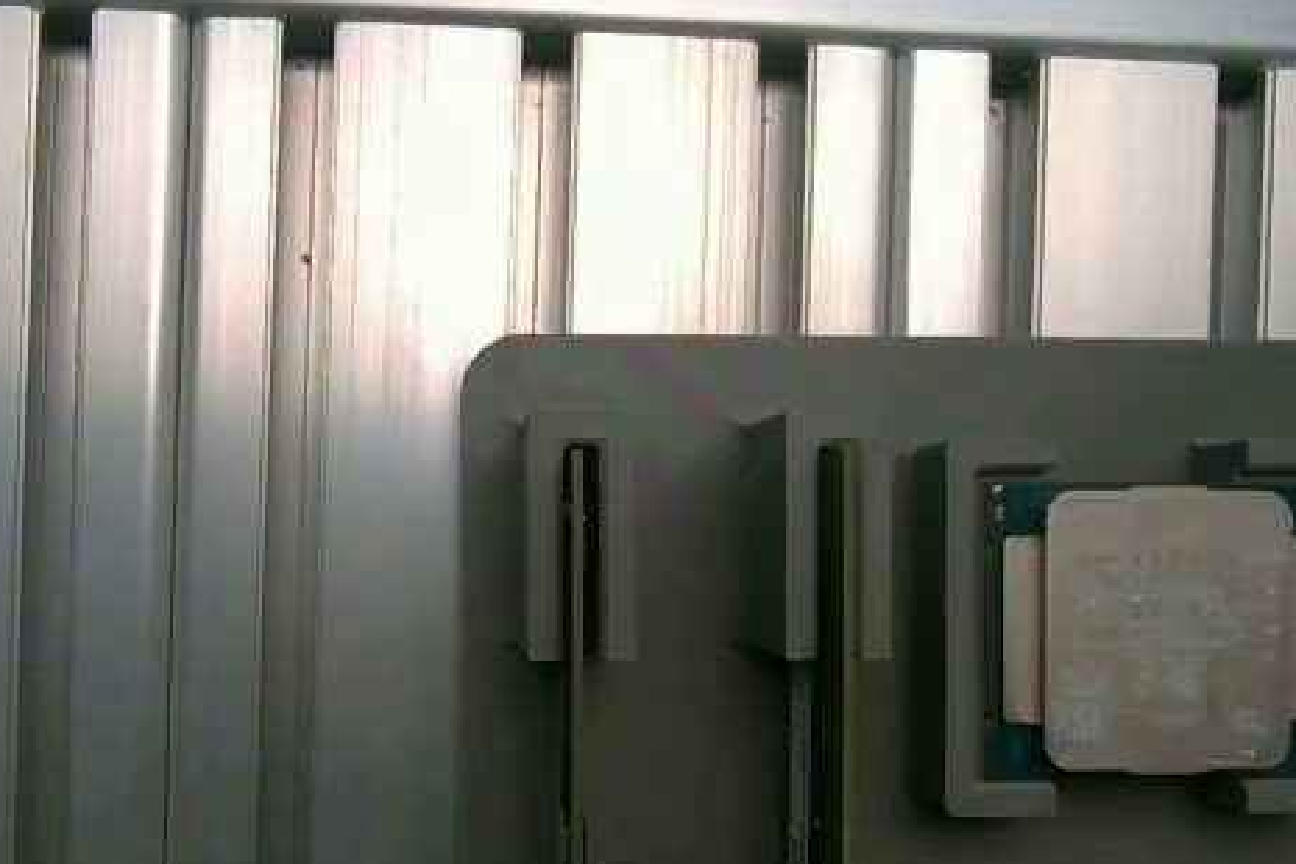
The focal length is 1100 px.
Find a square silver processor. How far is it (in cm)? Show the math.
Pixel: (1171, 625)
Edges: (1173, 489), (1173, 773)
Size in pixels = 773 − 489 = 284 px
Physical size ≈ 4.3 cm
Depth = focal length × physical size / size in pixels = 1100 × 4.3 / 284 = 16.7 cm
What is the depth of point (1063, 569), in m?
0.16
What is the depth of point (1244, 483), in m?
0.17
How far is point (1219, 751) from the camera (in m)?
0.17
